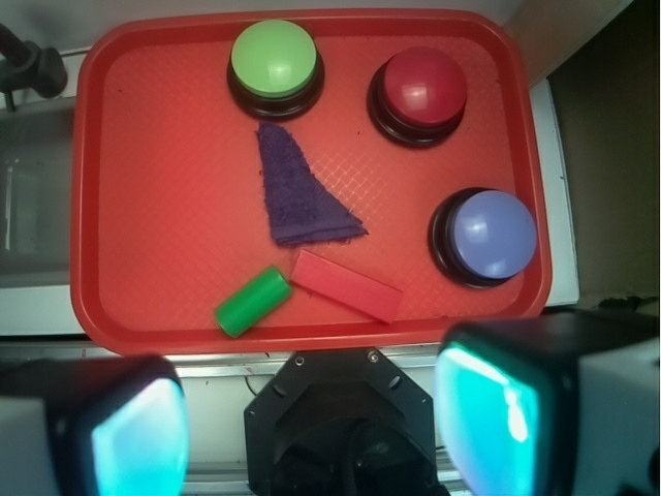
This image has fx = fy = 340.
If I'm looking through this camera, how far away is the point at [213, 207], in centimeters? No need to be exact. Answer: Approx. 29 centimeters.
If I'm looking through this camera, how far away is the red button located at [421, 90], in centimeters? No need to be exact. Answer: Approx. 27 centimeters.
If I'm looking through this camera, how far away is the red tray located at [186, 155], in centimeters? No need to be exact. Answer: Approx. 30 centimeters.
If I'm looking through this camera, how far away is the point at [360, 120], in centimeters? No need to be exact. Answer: Approx. 30 centimeters.
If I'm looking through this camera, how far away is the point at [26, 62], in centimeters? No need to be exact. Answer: Approx. 27 centimeters.
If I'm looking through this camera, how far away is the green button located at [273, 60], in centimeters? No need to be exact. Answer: Approx. 27 centimeters.
